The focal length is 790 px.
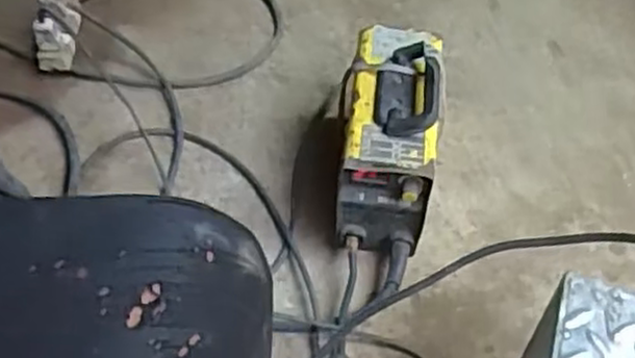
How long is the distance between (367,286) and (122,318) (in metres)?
0.668

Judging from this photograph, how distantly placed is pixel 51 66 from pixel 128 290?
0.863 metres

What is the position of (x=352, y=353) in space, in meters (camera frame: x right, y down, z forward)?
(0.041, 0.201, 0.895)

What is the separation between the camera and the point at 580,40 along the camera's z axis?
121.5cm

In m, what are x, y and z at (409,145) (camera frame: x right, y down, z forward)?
(0.101, -0.036, 0.859)

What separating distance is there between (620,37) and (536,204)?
365 millimetres

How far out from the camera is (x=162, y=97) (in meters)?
1.110

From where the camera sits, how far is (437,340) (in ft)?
2.965

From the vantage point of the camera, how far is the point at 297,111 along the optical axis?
3.594ft

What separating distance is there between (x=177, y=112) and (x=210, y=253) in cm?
76.0

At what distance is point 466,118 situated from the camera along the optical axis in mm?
1146

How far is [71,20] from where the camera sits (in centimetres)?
109.9

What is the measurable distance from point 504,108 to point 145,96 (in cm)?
51.1

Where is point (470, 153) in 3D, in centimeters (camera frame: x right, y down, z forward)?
(21.0, -3.4, 107.4)

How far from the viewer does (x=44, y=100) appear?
43.02 inches

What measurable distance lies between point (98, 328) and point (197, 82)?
85.6 cm

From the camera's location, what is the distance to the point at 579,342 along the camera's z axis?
58.1cm

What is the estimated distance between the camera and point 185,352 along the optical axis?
0.333m
